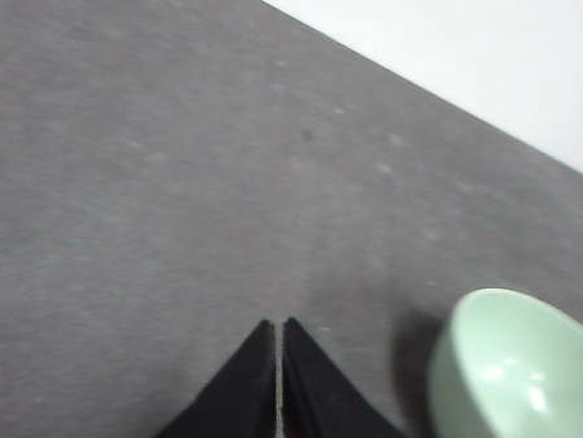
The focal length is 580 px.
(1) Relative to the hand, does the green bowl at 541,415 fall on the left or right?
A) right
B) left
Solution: A)
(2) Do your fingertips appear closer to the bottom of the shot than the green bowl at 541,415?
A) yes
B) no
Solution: B)
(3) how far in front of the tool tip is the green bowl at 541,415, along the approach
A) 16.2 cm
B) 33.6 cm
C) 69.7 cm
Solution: A)
